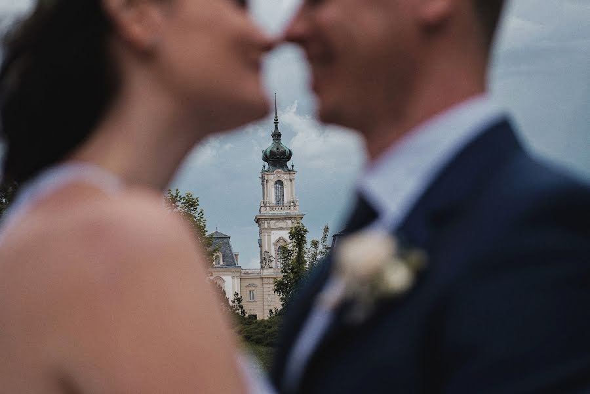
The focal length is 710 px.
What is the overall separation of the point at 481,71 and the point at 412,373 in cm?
81

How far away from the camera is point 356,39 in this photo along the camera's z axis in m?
1.86

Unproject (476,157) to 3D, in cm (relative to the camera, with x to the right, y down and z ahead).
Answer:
(45, -10, 175)

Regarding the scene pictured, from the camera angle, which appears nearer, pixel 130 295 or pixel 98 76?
pixel 130 295

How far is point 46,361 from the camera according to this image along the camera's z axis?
4.73 feet

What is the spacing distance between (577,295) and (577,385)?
18 cm

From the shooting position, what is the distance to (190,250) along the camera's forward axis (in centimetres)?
150

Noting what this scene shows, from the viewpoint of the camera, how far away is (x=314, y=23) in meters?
1.94

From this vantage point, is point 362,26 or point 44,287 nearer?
point 44,287

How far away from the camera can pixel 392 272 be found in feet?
5.25

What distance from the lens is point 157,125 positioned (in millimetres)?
1776

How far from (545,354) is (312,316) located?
0.66 m

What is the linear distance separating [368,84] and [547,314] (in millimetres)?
751

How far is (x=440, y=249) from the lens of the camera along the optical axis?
1.67 metres

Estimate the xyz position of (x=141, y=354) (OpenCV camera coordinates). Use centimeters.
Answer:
(-30, 31, 140)

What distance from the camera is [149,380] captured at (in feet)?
4.54

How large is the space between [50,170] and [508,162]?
1.14 metres

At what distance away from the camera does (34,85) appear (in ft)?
6.16

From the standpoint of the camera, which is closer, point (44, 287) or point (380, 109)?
point (44, 287)

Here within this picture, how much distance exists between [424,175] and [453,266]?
1.02 ft

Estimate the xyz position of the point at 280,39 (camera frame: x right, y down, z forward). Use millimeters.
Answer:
(-39, -440, 1978)
